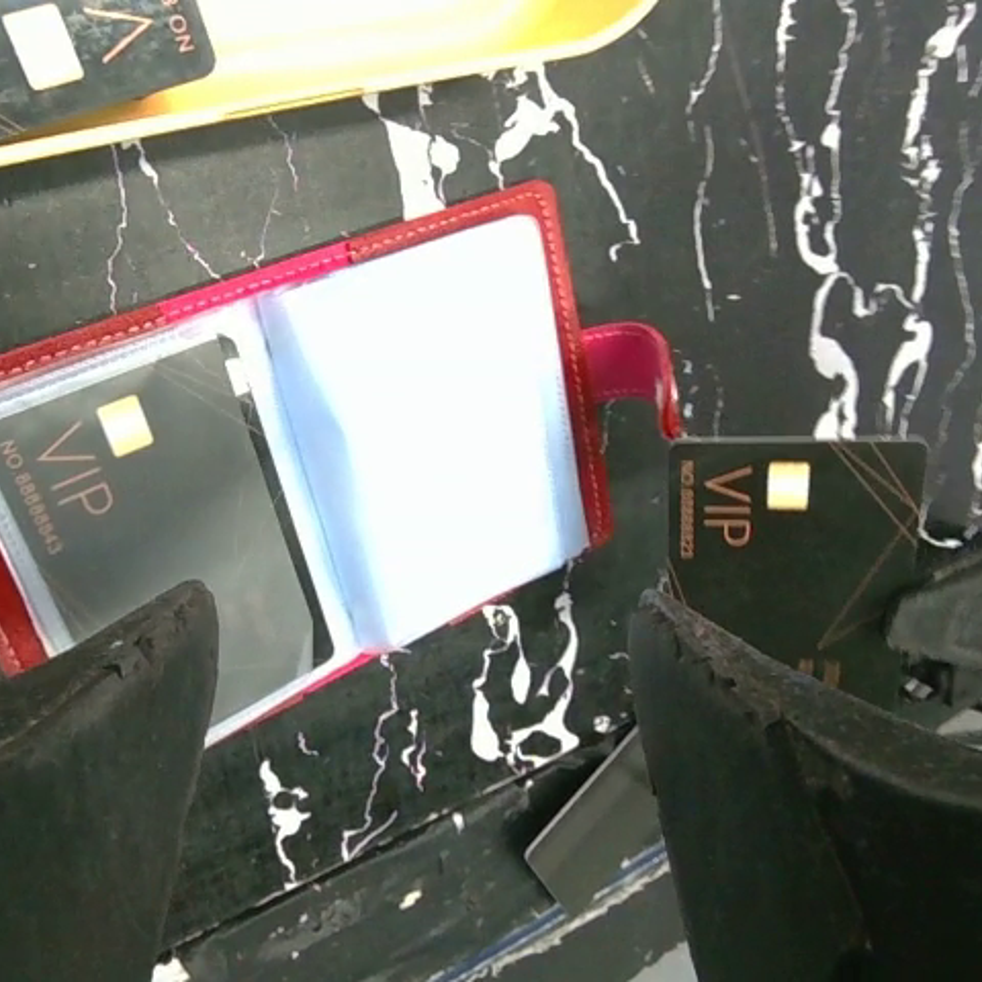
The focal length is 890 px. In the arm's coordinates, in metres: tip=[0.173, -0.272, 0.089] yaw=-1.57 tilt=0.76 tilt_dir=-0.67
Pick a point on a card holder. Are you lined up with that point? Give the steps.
Card holder: pixel (428, 373)
Spot straight below the gripper: (281, 503)
Error right in the image ≈ 0.037 m
Error up in the image ≈ 0.027 m
Image right, in the arm's axes = (cos(yaw), sin(yaw)) = (cos(-1.57), sin(-1.57)) = (0.001, -1.000)
Image up, in the arm's axes = (-sin(yaw), cos(yaw)) = (1.000, 0.001)
Move = error right * image right + error up * image up = 0.037 * (0.001, -1.000) + 0.027 * (1.000, 0.001) = (0.027, -0.037) m
Goal = tip + move = (0.173, -0.272) + (0.027, -0.037) = (0.200, -0.309) m
Distance to move = sqrt(0.027^2 + (-0.037)^2) = 0.046 m
Lined up (within 0.02 m)? 0.046 >= 0.02, so no
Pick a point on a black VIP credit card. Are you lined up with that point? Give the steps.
Black VIP credit card: pixel (796, 510)
Spot straight below the gripper: (281, 503)
Error right in the image ≈ 0.098 m
Error up in the image ≈ 0.000 m
Image right, in the arm's axes = (cos(yaw), sin(yaw)) = (cos(-1.57), sin(-1.57)) = (0.001, -1.000)
Image up, in the arm's axes = (-sin(yaw), cos(yaw)) = (1.000, 0.001)
Move = error right * image right + error up * image up = 0.098 * (0.001, -1.000) + 0.000 * (1.000, 0.001) = (0.000, -0.098) m
Goal = tip + move = (0.173, -0.272) + (0.000, -0.098) = (0.173, -0.370) m
Distance to move = sqrt(0.000^2 + (-0.098)^2) = 0.098 m
Lined up (within 0.02 m)? 0.098 >= 0.02, so no
